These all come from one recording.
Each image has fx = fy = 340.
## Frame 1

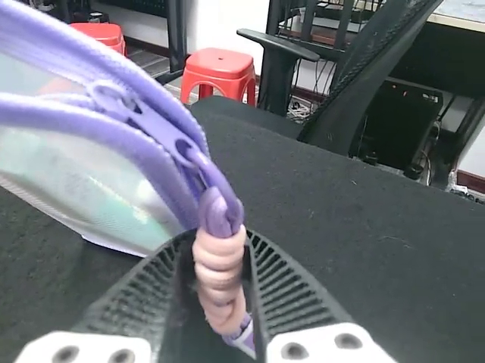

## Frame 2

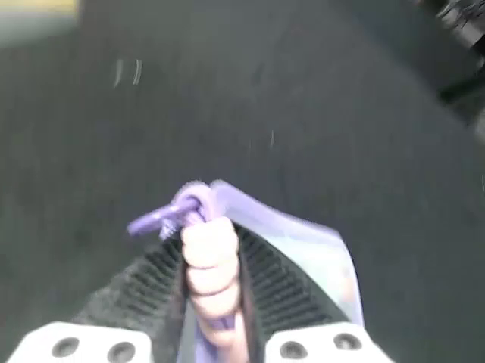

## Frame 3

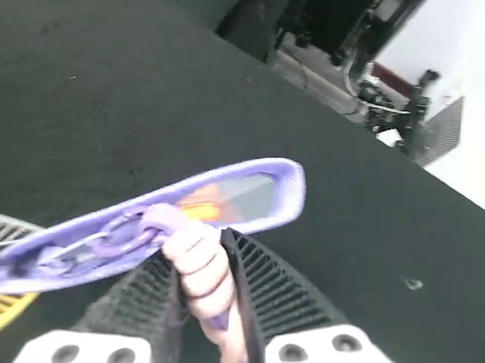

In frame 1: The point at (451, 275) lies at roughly 25.6 cm from the camera.
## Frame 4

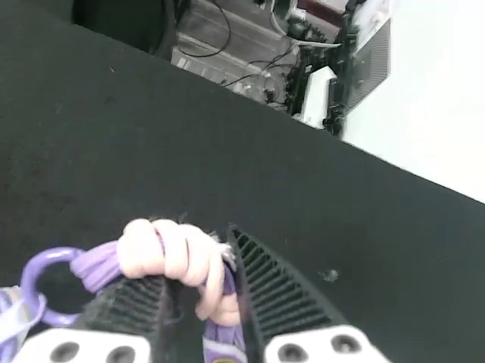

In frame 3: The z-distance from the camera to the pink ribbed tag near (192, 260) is 10.7 cm.
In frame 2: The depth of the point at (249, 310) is 9.8 cm.
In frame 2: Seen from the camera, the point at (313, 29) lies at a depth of 35.8 cm.
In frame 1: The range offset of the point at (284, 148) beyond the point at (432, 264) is 10.8 cm.
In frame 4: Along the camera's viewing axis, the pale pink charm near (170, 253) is 10.0 cm out.
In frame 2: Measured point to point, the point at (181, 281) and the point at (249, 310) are 2.2 cm apart.
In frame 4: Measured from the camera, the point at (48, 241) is 29.6 cm away.
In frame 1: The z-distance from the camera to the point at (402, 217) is 29.8 cm.
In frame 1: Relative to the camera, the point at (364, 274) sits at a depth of 25.4 cm.
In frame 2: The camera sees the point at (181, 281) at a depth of 10.4 cm.
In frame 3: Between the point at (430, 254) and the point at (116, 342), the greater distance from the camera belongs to the point at (430, 254).
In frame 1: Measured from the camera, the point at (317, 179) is 33.4 cm away.
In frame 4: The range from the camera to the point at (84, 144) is 33.2 cm.
